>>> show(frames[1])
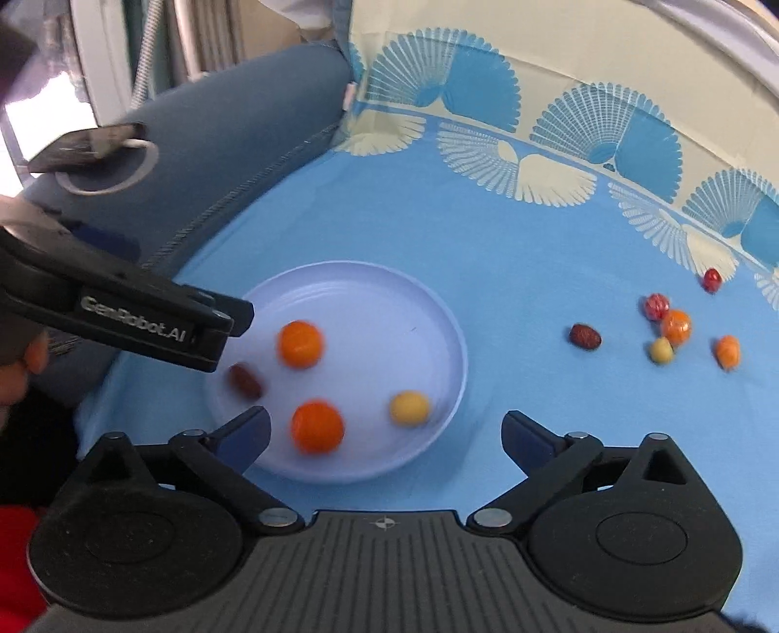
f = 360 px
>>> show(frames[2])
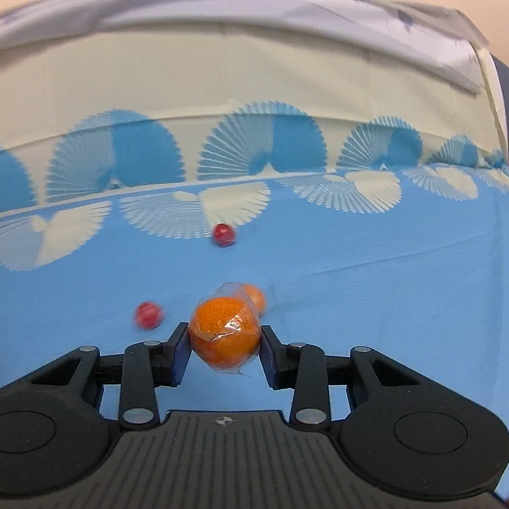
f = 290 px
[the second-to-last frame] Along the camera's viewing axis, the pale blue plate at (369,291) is 32.8 cm out.
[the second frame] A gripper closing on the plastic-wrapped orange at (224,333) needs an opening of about 3.1 cm.
